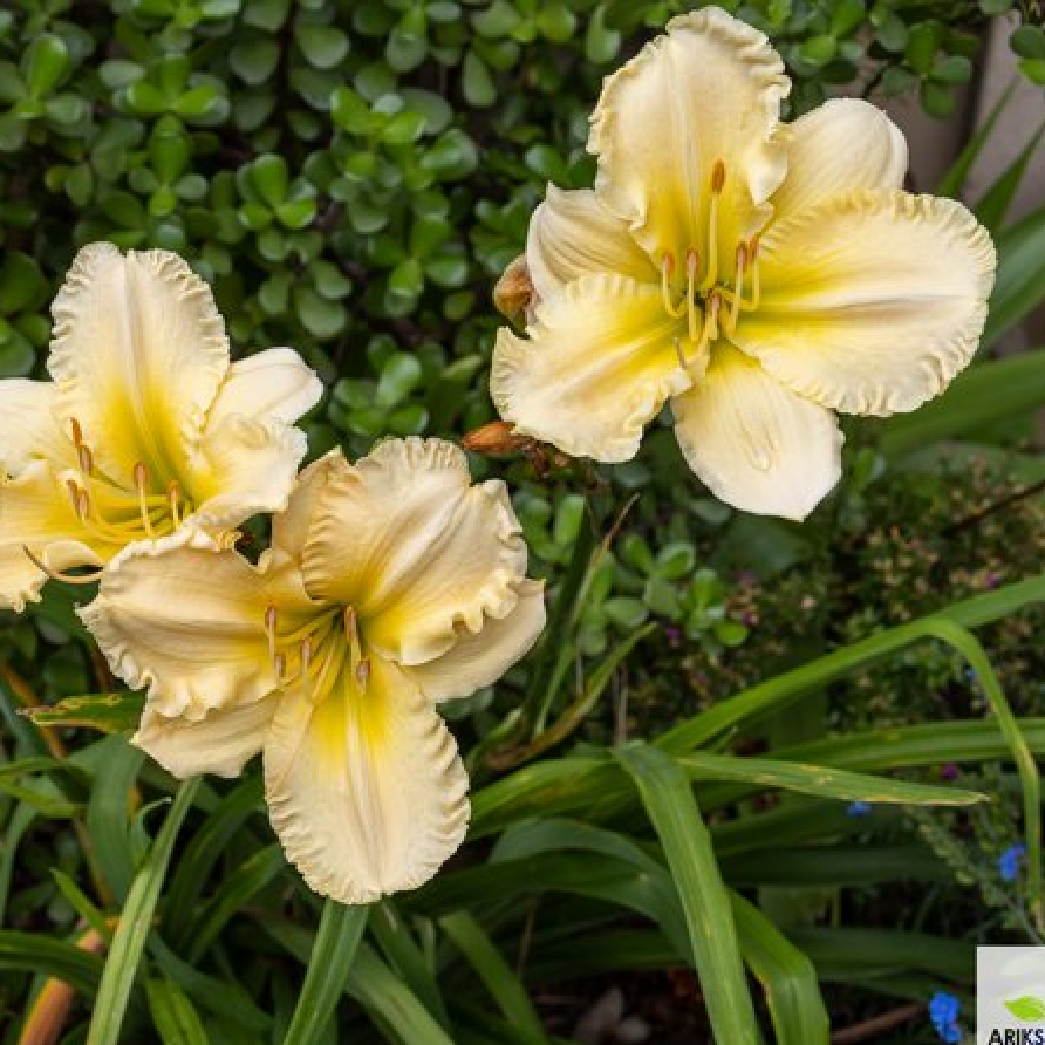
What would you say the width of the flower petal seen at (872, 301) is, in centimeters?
5.6 centimeters
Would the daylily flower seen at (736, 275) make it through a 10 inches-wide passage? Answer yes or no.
yes
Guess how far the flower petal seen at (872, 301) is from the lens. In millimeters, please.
681 millimeters
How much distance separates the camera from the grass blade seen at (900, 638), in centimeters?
77.6 centimeters
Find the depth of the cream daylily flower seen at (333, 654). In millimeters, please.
689 millimeters
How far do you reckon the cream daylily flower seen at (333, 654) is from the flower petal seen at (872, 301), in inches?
6.4 inches
